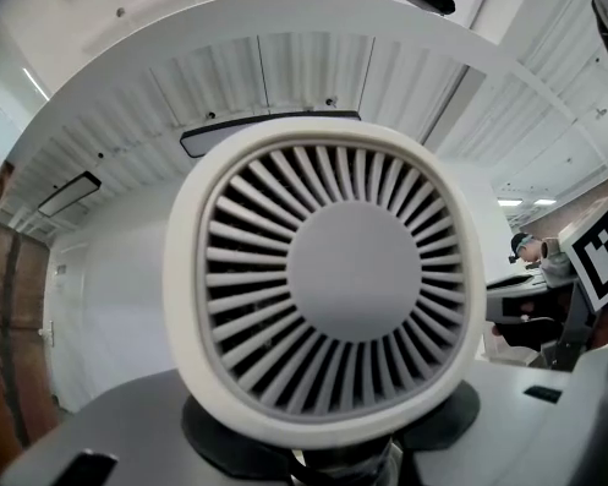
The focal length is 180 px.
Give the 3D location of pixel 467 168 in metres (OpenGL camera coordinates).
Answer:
(1.770, 0.870, -1.495)

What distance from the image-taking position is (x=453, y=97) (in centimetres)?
98.5

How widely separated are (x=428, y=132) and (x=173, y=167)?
2434 mm

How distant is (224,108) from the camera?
1151 mm

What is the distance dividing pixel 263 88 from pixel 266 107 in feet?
0.46

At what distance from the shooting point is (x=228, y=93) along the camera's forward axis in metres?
1.05

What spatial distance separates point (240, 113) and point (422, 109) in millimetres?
1465

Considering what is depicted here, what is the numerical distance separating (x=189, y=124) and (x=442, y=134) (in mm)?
2105

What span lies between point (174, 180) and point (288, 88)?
1.36 meters

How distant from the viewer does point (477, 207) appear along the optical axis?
1.33 m

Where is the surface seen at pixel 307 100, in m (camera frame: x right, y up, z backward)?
(-0.005, 1.028, -1.170)

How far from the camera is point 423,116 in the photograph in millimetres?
1247

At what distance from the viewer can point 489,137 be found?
1.17 meters

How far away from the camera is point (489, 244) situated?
1.20 meters

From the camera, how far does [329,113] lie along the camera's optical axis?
0.94 m

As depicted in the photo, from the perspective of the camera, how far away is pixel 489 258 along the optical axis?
115.0cm

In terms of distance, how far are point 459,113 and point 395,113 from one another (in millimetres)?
538

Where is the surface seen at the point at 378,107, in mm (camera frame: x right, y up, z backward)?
(548, 1087, -1203)
